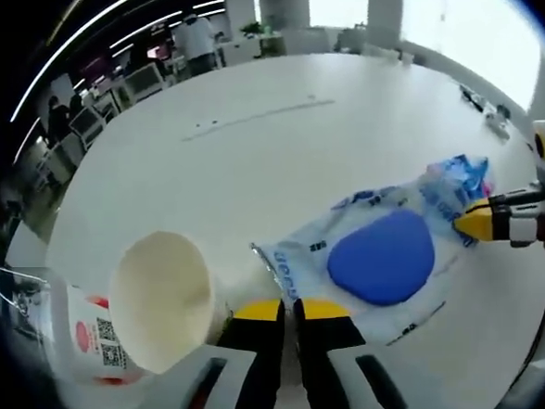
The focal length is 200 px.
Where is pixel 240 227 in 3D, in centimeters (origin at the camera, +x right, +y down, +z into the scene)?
(-3.1, 2.2, 18.6)

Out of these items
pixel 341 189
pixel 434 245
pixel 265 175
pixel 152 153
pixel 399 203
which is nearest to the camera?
pixel 434 245

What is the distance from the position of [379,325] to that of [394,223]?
0.304ft

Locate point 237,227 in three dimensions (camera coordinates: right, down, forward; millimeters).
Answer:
(-33, 22, 186)

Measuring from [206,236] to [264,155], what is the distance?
12.6 centimetres

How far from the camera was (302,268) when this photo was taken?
0.464 feet

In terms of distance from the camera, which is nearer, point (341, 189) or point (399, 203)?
point (399, 203)

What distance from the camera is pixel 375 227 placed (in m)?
0.155

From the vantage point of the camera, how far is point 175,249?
9.5 cm

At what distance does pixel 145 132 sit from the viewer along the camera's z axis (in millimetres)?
379

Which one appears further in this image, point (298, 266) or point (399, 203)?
point (399, 203)

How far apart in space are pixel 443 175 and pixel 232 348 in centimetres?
25.3

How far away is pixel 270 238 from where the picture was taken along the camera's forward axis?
0.174 m

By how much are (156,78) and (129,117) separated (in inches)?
65.79

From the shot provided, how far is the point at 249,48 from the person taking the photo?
2096 mm

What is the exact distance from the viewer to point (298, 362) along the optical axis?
0.107m

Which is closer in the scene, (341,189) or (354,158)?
(341,189)

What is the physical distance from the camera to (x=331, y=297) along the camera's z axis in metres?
0.127

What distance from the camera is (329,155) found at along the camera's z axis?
235 millimetres

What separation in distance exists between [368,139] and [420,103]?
30.7 cm

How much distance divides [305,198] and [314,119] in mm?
169

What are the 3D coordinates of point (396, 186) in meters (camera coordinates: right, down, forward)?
(0.133, -0.021, 0.183)

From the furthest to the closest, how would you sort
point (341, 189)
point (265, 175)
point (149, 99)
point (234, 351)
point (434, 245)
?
point (149, 99) → point (265, 175) → point (341, 189) → point (434, 245) → point (234, 351)
